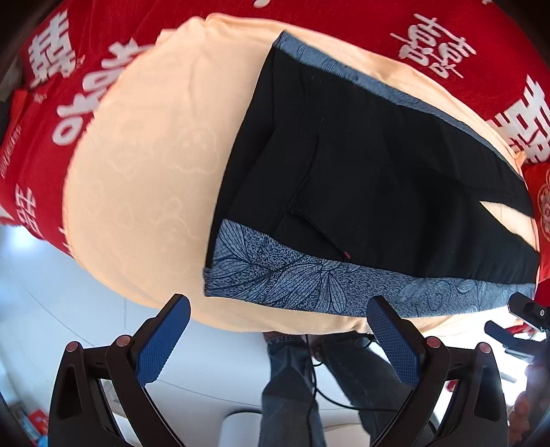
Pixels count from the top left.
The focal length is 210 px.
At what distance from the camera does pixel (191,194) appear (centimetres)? About 21.7 cm.
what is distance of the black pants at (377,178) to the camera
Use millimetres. About 229 mm.
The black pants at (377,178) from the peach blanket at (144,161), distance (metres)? About 0.285 m.
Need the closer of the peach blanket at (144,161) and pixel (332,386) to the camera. The peach blanket at (144,161).
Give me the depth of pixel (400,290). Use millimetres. About 218 mm.
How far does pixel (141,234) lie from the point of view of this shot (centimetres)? About 21.1 cm.
